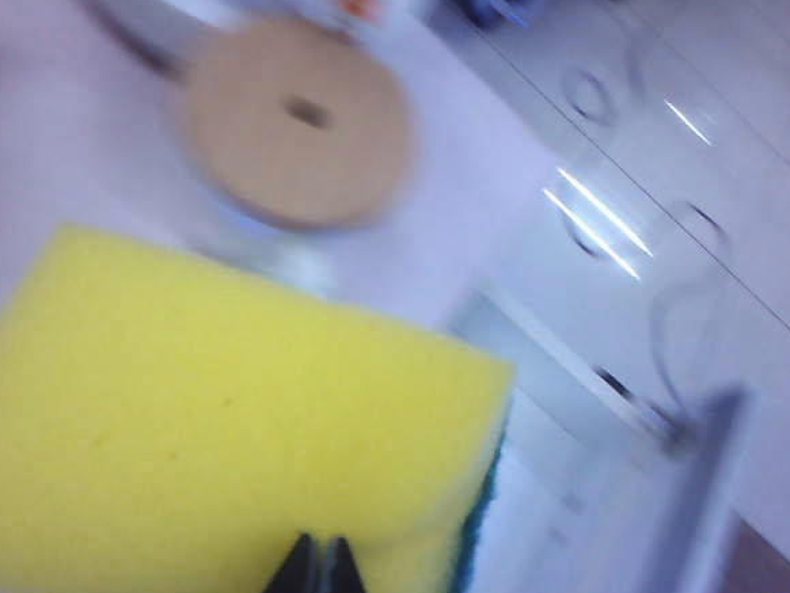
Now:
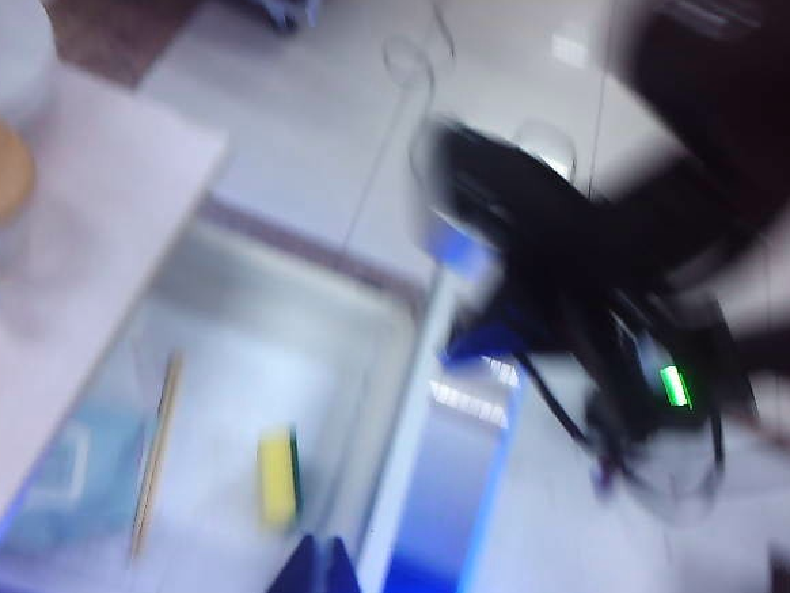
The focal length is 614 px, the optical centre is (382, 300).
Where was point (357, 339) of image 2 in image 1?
[570, 439]
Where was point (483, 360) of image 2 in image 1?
moved
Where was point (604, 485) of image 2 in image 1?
out of view
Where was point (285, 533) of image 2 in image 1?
out of view
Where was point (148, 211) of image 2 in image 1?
[462, 234]
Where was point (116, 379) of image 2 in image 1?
hidden
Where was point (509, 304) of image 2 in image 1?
moved
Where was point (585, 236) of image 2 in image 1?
out of view
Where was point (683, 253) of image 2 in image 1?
moved
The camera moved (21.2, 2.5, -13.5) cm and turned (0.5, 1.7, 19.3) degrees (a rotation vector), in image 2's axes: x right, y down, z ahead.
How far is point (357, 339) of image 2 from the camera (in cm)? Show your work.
Same point in image 1: (570, 439)
Lens distortion: small
With the camera's turn undone = (570, 439) rotated by (-0.5, -1.7, -19.3) degrees = (587, 377)
Shift in x = 587 - 357 = 230 px
Pixels from centre = 587 - 382 = 205 px
Depth = (focal length · move right - pixels from centre · move ahead) / shift = (614 · 21.2 - 205 · (-13.5)) / 230 = (13016.8 - (-2767.5)) / 230 = 15784.3 / 230 = 68.6 cm
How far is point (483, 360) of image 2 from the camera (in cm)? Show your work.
Same point in image 1: it moved, so can't triangulate
Depth ≈ 32.3 cm
